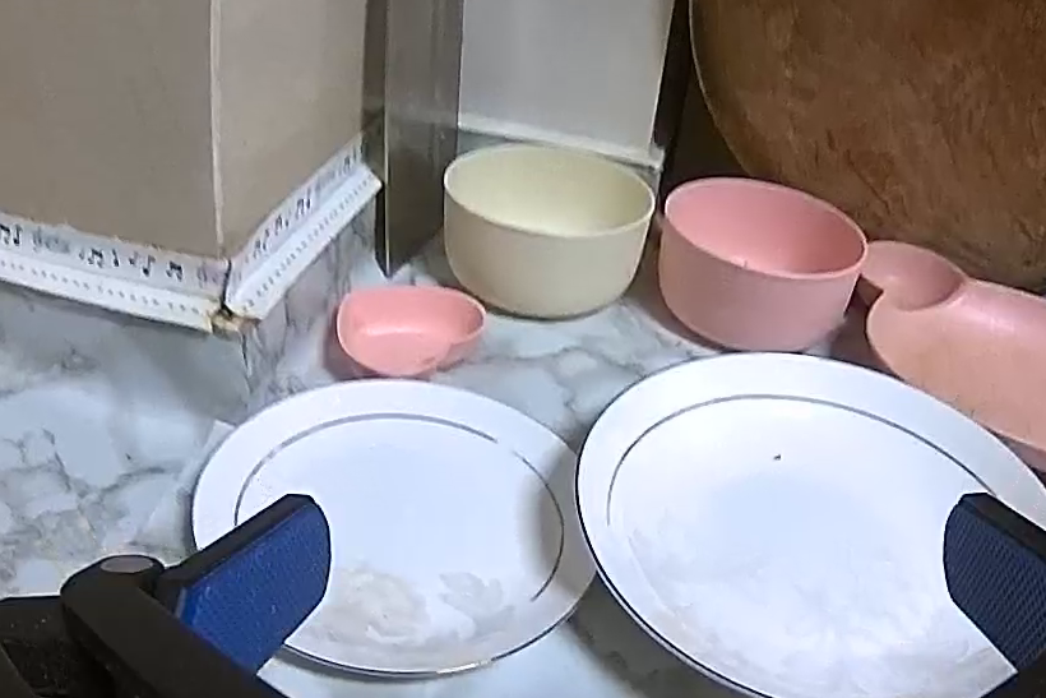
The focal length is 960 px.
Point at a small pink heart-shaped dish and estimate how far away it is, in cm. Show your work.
Pixel: (408, 327)
Endpoints: (334, 331), (482, 331)
Apparent span = 482 - 334 = 148 px
Actual span ~ 7.2 cm
Distance = focal length * actual span / apparent span = 960 * 7.2 / 148 = 46.7 cm
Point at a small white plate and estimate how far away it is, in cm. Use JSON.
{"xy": [421, 509], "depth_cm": 36.3}
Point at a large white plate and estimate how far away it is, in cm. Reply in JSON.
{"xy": [804, 522], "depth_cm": 39.6}
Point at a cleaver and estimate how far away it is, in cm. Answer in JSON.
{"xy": [417, 88], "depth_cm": 50.2}
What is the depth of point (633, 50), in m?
0.552
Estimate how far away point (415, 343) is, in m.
0.458
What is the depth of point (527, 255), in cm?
47.6
